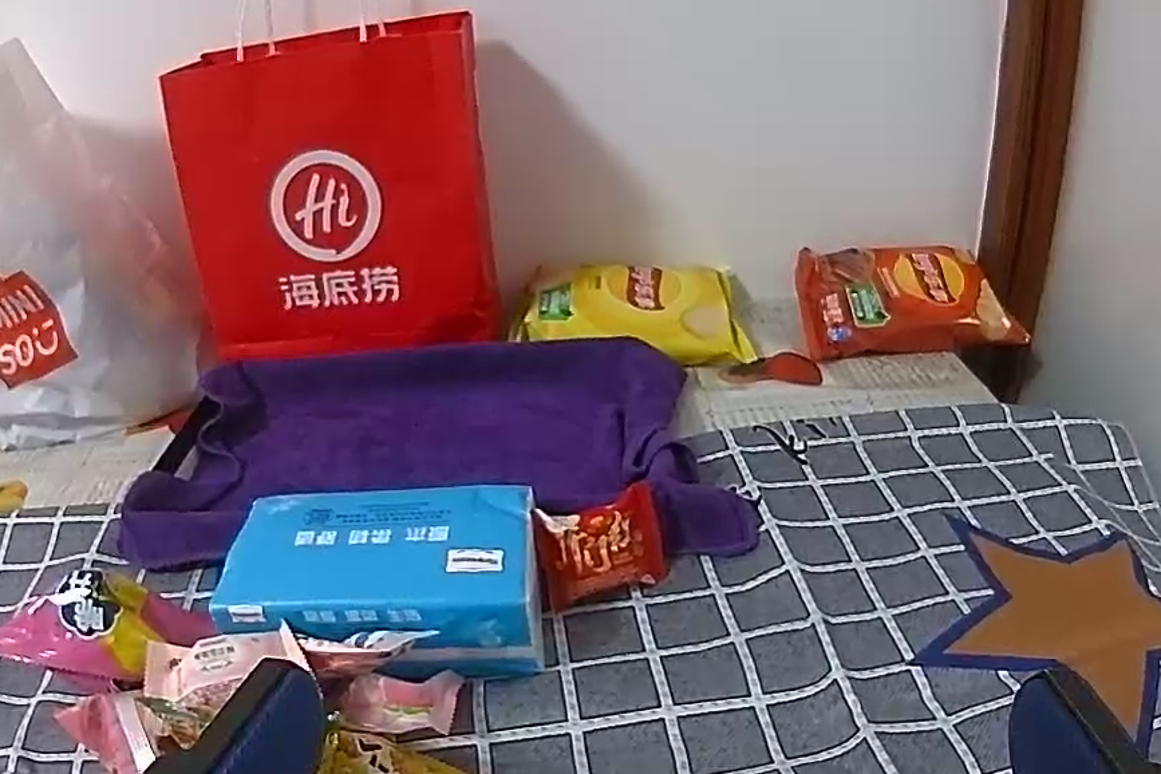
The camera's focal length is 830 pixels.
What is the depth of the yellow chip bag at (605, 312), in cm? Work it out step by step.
Actual size ~ 16.7 cm
Endpoints: (524, 310), (734, 317)
Size in the image = sqrt((734 - 524)**2 + (317 - 310)**2) = 210 px
Distance from the camera = focal length * actual size / size in the image = 830 * 16.7 / 210 = 66.0 cm
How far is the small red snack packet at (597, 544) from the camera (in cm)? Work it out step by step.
Actual size ~ 4.4 cm
Endpoints: (587, 510), (611, 590)
Size in the image = sqrt((611 - 587)**2 + (590 - 510)**2) = 84 px
Distance from the camera = focal length * actual size / size in the image = 830 * 4.4 / 84 = 43.5 cm
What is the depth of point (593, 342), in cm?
60.9
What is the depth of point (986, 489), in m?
0.50
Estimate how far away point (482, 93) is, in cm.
61.6
